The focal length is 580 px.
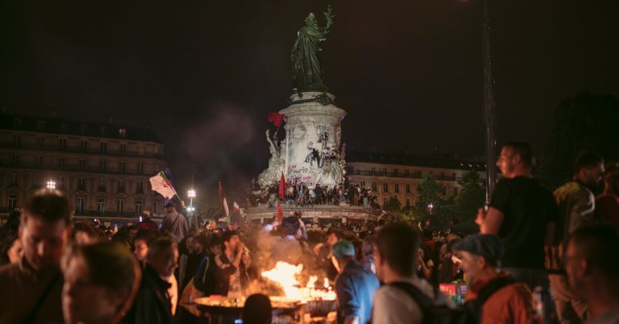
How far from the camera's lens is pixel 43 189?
4504 millimetres

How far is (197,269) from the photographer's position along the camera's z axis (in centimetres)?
911

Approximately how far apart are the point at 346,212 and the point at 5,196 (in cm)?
5489

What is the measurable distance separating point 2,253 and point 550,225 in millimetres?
6150

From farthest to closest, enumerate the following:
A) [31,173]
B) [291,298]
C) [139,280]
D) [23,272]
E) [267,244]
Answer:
[31,173] → [267,244] → [291,298] → [139,280] → [23,272]

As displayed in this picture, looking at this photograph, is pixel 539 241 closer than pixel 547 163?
Yes

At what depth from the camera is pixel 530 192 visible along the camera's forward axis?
6289 mm

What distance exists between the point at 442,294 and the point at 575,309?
2798mm

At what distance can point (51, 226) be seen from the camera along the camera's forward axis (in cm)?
398

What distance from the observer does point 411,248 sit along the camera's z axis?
4281 millimetres

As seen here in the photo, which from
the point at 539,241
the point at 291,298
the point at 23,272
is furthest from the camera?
the point at 291,298

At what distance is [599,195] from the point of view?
722 cm

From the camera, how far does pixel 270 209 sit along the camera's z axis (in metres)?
45.4

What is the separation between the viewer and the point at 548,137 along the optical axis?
4366cm

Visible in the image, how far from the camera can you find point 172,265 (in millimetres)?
6016

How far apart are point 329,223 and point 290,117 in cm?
1049

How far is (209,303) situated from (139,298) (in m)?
1.97

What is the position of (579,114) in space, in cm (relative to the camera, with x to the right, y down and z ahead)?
(1885, -334, 4025)

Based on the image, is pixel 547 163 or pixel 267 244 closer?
pixel 267 244

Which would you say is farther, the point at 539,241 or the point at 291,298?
the point at 291,298

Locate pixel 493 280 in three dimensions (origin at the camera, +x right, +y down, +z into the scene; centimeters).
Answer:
(149, 96, 469)

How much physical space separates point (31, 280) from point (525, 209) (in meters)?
4.81

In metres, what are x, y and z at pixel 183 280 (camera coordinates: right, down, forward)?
(-2.17, 2.04, 9.91)
